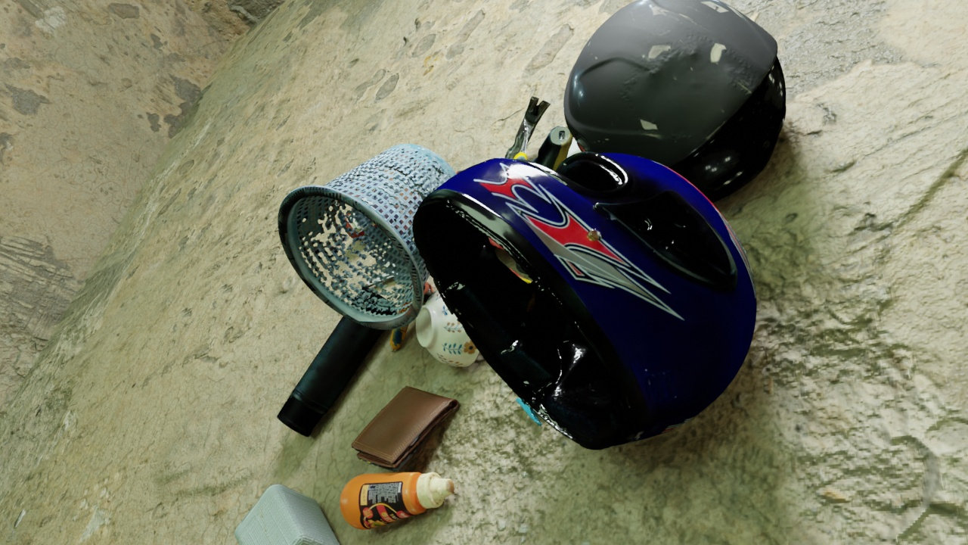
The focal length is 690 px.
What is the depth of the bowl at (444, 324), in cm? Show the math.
Opposite edges: (425, 301), (471, 364)
Physical span across the line of sight ≈ 10.5 cm
Span in the image = √((471 − 425)² + (364 − 301)²) = 78 px
Depth = focal length × physical span ÷ span in the image = 690 × 10.5 ÷ 78 = 92.9 cm
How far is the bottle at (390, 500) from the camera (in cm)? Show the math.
Opposite edges: (340, 497), (454, 492)
Physical span across the line of sight ≈ 13.9 cm
Span in the image = √((454 − 340)² + (497 − 492)²) = 114 px
Depth = focal length × physical span ÷ span in the image = 690 × 13.9 ÷ 114 = 84.1 cm
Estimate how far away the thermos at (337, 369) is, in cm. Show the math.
Opposite edges: (362, 325), (292, 429)
Physical span across the line of sight ≈ 19.9 cm
Span in the image = √((362 − 292)² + (429 − 325)²) = 125 px
Depth = focal length × physical span ÷ span in the image = 690 × 19.9 ÷ 125 = 109.8 cm
